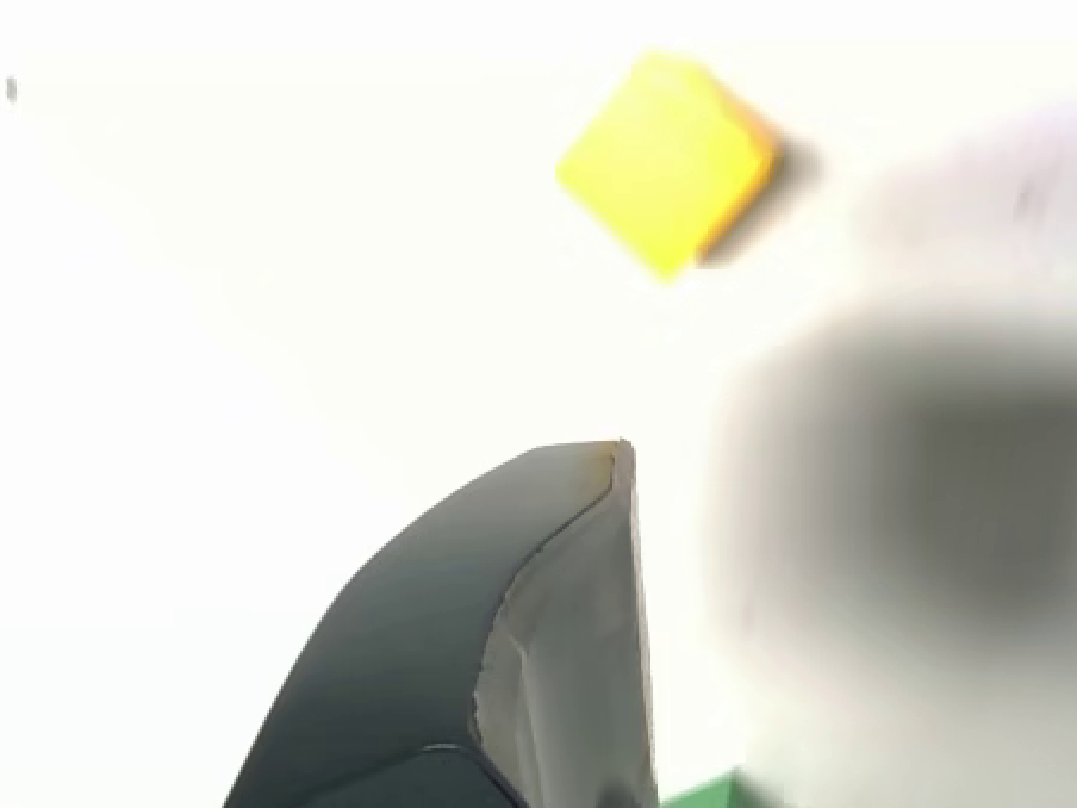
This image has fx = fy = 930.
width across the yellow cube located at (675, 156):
4.2 centimetres
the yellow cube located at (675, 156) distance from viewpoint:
23.3 centimetres
